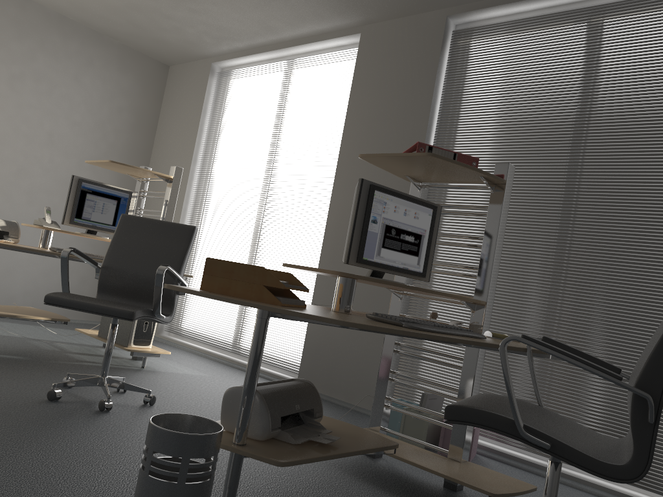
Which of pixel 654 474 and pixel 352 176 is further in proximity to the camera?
pixel 352 176

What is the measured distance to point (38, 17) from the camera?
5.47 metres

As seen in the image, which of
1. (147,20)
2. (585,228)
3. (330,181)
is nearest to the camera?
(585,228)

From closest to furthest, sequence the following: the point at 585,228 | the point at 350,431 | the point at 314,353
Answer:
the point at 350,431 < the point at 585,228 < the point at 314,353

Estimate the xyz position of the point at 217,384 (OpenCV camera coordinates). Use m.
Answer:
(-0.82, 0.98, 4.14)

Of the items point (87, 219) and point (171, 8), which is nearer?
point (87, 219)

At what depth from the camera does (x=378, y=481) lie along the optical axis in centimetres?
260

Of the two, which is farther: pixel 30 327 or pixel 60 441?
pixel 30 327

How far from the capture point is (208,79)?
6016 millimetres

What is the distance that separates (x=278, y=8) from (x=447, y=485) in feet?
12.4

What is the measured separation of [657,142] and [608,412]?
4.99ft

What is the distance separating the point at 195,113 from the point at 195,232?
9.72 feet

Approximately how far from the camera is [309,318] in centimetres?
170

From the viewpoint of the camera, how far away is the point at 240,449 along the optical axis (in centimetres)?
177

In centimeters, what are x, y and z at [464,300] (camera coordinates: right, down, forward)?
(60, 24, 260)

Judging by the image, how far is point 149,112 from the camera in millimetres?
6416

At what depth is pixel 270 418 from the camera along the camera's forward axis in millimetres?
1893

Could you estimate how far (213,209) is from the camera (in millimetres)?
5671

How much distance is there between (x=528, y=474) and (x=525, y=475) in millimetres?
38

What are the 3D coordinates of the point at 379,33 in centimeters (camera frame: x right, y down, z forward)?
(39, -172, 458)

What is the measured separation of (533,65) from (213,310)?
3584 millimetres

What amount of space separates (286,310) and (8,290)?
4.79 m

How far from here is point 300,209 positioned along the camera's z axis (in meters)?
5.08
